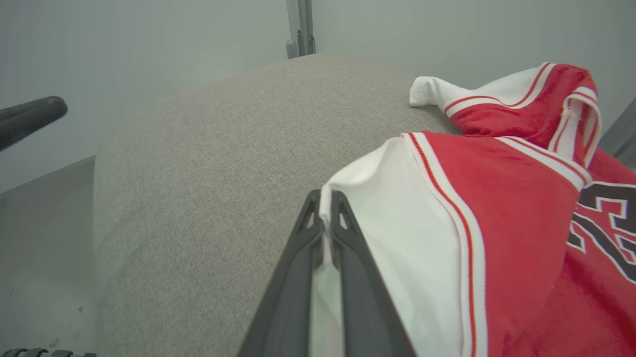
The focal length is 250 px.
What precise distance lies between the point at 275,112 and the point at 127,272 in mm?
232

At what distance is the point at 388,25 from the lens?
687mm

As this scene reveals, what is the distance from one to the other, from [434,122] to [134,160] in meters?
0.361

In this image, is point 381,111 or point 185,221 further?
point 381,111

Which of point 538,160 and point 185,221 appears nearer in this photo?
point 538,160

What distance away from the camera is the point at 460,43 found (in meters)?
0.557

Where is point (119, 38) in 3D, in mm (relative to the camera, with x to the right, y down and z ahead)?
(-518, -371, 625)

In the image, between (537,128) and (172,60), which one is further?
(172,60)

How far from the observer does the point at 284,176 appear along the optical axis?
0.791 ft

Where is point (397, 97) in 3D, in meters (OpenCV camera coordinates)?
(0.110, -0.111, 0.336)

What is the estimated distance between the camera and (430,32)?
1.982 feet

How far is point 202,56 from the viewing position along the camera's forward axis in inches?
31.99

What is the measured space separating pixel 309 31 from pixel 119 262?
101.2cm

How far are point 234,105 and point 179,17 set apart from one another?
0.577 meters

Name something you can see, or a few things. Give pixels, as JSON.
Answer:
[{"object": "garment", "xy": [497, 198]}]

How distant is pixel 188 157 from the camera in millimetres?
280

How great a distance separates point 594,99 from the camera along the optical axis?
0.178 meters

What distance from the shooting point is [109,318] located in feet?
0.588
